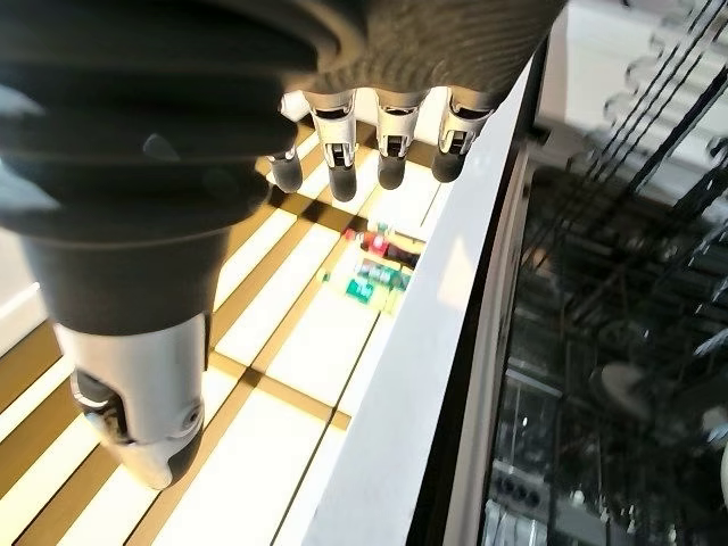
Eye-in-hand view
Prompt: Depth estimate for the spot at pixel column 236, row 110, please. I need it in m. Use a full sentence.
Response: The spot at pixel column 236, row 110 is at a depth of 0.056 m.

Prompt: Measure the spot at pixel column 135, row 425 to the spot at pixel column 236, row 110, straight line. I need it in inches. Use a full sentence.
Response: The actual distance between the spot at pixel column 135, row 425 and the spot at pixel column 236, row 110 is close to 2.4 in.

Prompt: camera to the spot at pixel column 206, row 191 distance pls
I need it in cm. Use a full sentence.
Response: Relative to the camera, the spot at pixel column 206, row 191 sits at a depth of 5.8 cm.

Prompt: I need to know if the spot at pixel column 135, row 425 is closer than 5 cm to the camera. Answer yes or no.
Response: No.

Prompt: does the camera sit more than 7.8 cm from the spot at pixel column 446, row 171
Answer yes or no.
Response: Yes.

